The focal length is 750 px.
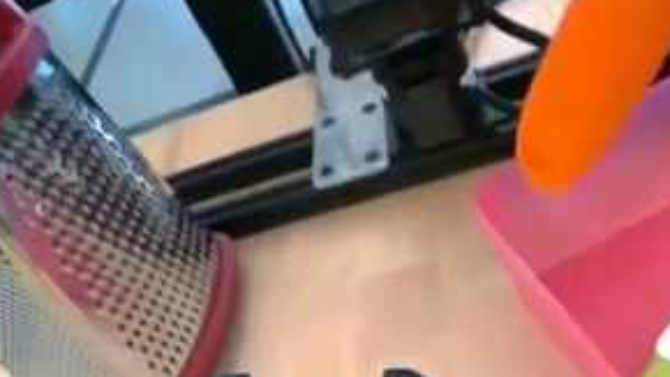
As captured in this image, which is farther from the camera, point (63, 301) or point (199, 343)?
point (199, 343)

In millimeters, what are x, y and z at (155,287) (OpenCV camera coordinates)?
(-95, 53, 386)

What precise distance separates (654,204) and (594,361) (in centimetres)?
13.3

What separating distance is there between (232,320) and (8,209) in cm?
16.7

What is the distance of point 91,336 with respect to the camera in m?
0.353

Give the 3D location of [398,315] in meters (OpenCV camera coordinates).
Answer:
(0.033, 0.068, 0.401)

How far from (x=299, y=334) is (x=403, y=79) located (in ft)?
0.514

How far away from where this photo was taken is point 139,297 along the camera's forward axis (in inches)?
14.76

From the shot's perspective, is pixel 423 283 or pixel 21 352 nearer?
pixel 21 352

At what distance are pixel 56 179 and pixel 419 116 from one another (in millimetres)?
215

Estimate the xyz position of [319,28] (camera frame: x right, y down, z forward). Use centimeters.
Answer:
(-1.0, -8.5, 41.6)

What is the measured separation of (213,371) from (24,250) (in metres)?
0.133

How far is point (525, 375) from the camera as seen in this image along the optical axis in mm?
349

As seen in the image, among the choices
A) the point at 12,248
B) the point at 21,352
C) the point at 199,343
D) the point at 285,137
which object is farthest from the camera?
the point at 285,137

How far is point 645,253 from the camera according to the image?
0.371 metres

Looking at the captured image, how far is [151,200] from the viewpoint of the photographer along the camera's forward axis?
0.404 metres

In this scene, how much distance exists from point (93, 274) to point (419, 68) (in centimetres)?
21.6

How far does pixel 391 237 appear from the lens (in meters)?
0.447

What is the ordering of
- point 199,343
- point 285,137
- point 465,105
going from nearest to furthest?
1. point 199,343
2. point 465,105
3. point 285,137

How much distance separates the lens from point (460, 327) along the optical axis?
382 mm

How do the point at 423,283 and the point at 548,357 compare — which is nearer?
the point at 548,357

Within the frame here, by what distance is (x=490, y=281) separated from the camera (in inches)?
15.62

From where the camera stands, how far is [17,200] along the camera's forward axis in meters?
0.322
